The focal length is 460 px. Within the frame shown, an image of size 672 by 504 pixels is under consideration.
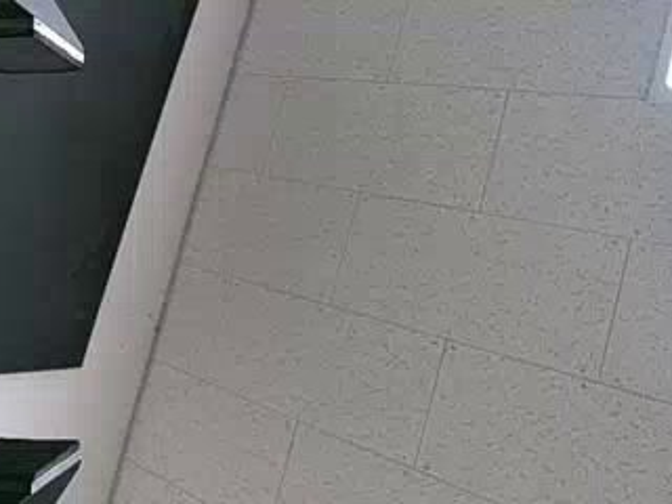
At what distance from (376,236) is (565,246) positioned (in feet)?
1.35

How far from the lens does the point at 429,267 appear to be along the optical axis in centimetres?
106.6

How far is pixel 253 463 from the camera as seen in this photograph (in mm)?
1137

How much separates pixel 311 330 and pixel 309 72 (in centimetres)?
70.9

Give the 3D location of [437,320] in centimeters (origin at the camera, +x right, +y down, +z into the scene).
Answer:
(23.0, 15.5, 104.1)

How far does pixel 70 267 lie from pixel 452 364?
2.857 ft

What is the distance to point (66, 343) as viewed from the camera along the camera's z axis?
100.2cm

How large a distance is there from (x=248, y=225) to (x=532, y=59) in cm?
80.7

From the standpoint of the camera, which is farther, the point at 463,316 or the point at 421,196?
the point at 421,196

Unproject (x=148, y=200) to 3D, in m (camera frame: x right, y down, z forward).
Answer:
(-0.489, -0.134, 1.156)

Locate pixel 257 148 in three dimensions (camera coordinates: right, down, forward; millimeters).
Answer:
(-225, -296, 1283)

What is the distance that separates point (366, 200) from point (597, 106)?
54.0cm

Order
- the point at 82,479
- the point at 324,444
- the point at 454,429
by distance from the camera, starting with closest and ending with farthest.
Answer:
the point at 454,429 → the point at 324,444 → the point at 82,479

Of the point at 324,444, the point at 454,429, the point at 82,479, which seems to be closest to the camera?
the point at 454,429

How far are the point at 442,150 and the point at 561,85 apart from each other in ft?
0.94

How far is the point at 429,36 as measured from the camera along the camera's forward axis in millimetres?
1159

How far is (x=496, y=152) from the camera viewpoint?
3.466 feet

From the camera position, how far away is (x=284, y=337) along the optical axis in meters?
1.16

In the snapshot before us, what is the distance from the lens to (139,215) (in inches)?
44.92

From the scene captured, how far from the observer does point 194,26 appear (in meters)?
1.17

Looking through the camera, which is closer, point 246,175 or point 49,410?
point 49,410

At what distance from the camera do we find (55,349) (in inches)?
38.70
